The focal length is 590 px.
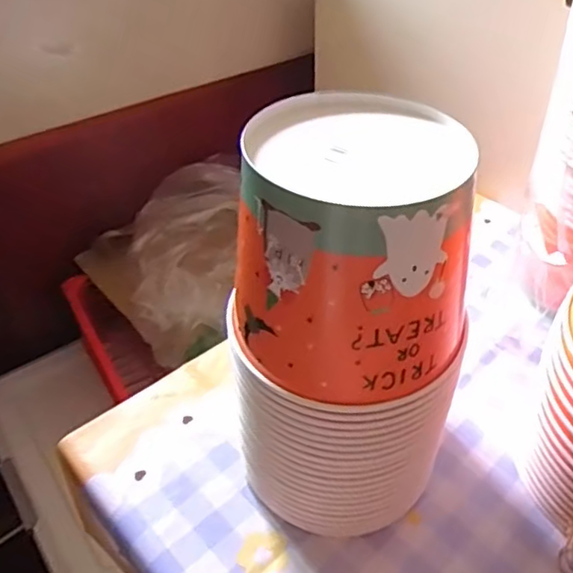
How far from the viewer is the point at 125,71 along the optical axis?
987 millimetres

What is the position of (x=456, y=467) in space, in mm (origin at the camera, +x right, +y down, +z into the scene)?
(143, 148, 487)

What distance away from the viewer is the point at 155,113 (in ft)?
3.181

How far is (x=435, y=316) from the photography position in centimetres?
33.3

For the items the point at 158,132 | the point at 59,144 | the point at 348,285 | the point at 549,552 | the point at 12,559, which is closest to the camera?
the point at 348,285

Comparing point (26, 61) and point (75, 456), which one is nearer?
point (75, 456)

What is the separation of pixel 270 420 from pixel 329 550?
0.414ft

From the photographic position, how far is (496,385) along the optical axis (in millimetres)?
551

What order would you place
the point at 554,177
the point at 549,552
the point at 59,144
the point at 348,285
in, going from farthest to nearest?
the point at 59,144, the point at 554,177, the point at 549,552, the point at 348,285

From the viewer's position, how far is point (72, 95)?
3.174 feet

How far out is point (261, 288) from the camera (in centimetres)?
33.7

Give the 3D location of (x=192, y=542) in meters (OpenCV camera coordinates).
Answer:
(-0.063, 0.181, 0.456)

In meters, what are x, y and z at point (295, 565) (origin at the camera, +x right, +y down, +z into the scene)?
(0.010, 0.196, 0.440)

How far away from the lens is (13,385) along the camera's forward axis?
0.988m

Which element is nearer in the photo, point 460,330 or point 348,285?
point 348,285

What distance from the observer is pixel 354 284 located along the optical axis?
303 millimetres

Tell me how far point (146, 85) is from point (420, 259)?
0.866 metres

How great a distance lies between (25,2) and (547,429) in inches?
30.76

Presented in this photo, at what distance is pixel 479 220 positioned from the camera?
0.749 meters

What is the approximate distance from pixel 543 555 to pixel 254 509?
0.724 feet

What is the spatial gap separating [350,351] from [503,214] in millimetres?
517

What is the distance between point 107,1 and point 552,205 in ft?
2.301

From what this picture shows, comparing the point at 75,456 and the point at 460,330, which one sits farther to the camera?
the point at 75,456
